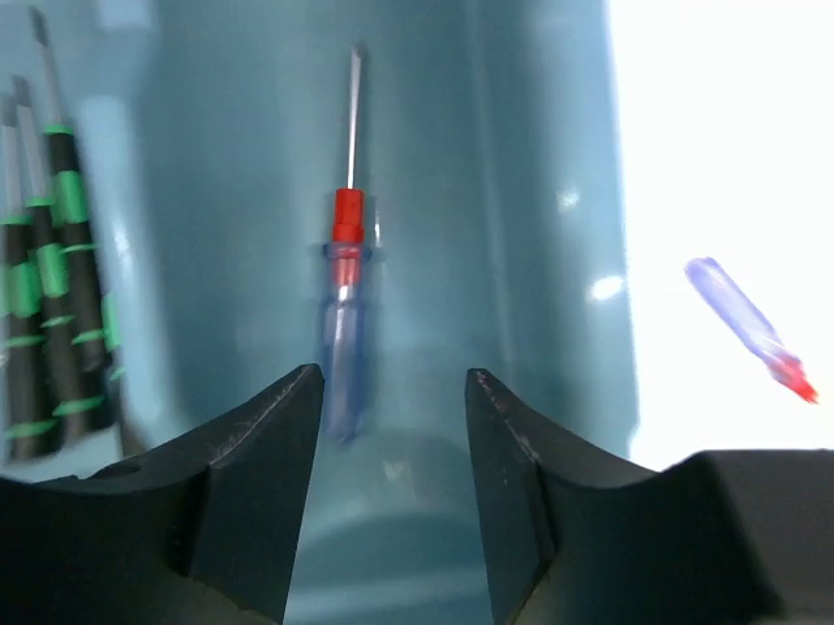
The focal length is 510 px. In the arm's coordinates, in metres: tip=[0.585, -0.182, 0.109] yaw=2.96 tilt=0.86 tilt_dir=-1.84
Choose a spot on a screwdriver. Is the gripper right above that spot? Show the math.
Screwdriver: at (345, 253)
Going straight down, the gripper lands at: (384, 358)
Gap right in the picture ≈ -0.015 m
Gap up in the picture ≈ 0.042 m
Picture right, in the arm's axes = (cos(yaw), sin(yaw)) = (cos(2.96), sin(2.96)) = (-0.984, 0.181)
Picture up, in the arm's axes = (-sin(yaw), cos(yaw)) = (-0.181, -0.984)
Move = gap right × picture right + gap up × picture up = -0.015 × (-0.984, 0.181) + 0.042 × (-0.181, -0.984) = (0.007, -0.044) m
New position = tip + move = (0.585, -0.182) + (0.007, -0.044) = (0.592, -0.226) m
Length of the move = √(0.007² + (-0.044)²) = 0.045 m
Lined up (within 0.02 m)? 0.045 ≥ 0.02, so no
